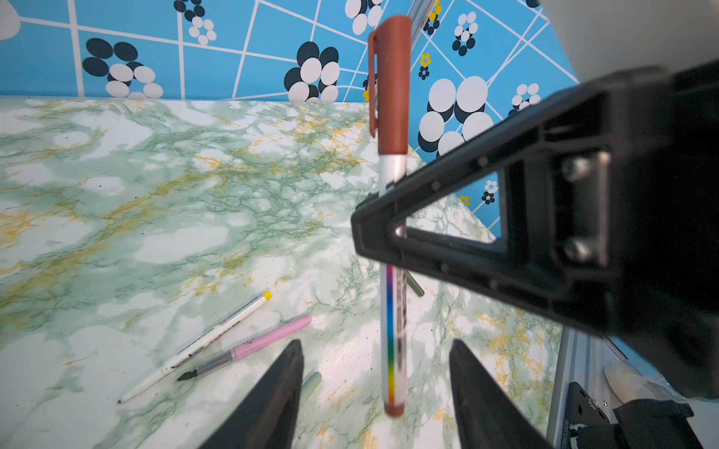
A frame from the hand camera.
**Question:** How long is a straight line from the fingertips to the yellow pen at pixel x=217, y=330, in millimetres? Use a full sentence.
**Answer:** The straight-line distance between the gripper tips and the yellow pen at pixel x=217, y=330 is 214 millimetres.

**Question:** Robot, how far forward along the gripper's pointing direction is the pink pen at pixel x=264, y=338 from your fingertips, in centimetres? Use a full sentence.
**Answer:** The fingertips would draw level with the pink pen at pixel x=264, y=338 after a forward move of 11.2 centimetres.

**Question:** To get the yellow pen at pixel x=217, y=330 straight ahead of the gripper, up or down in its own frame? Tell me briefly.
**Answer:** It's down in the gripper's frame.

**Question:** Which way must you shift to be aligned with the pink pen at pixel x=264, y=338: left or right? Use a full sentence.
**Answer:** To bring the tool in line with the pink pen at pixel x=264, y=338, nudge it left.

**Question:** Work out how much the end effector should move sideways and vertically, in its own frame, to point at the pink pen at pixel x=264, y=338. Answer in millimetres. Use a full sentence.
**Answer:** Move the gripper 109 millimetres to the left and 137 millimetres down.

